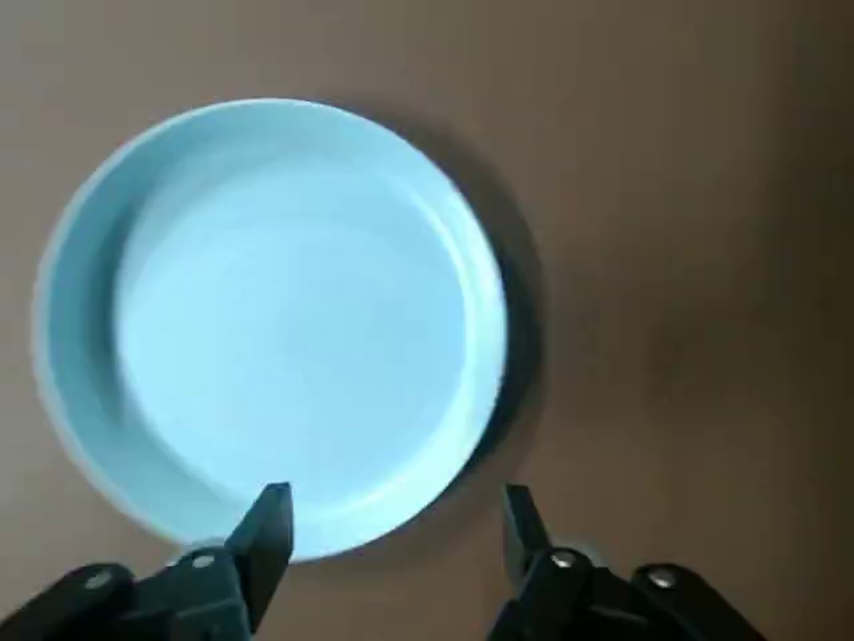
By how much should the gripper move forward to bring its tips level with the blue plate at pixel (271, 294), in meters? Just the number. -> 0.070
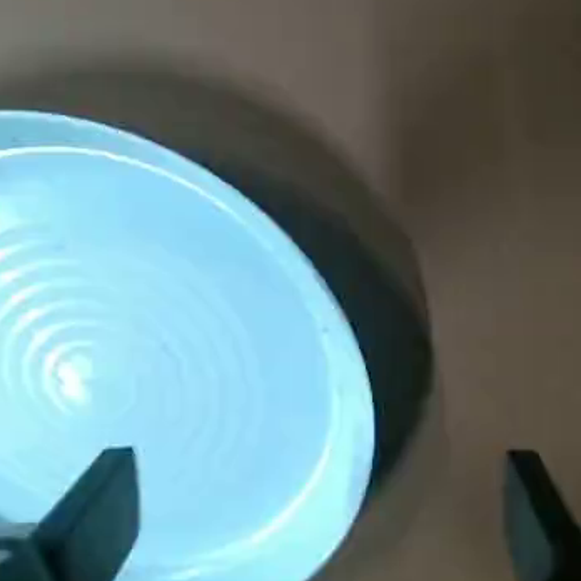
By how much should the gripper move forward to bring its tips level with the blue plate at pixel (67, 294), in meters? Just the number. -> 0.047
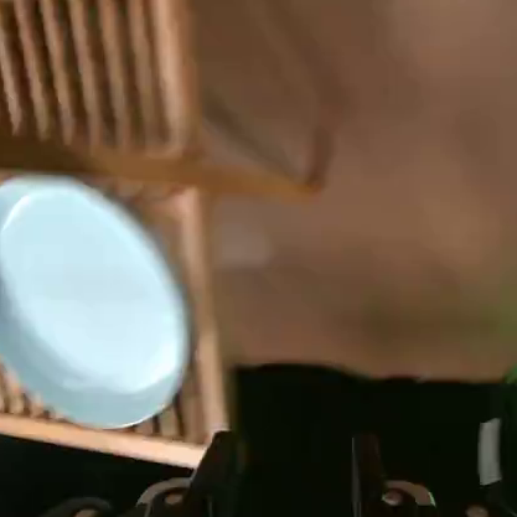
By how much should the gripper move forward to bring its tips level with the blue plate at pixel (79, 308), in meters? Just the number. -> 0.204
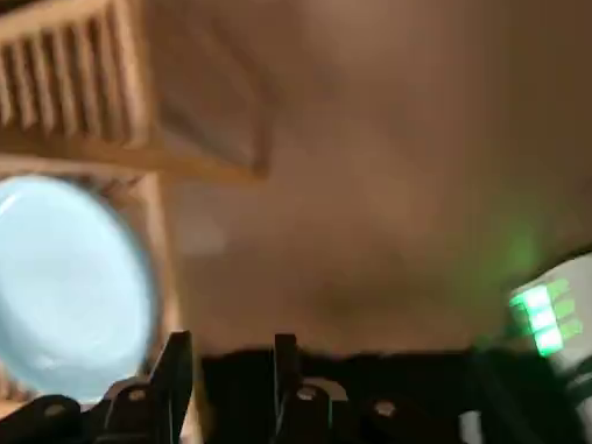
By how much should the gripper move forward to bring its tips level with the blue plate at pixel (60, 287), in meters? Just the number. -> 0.214
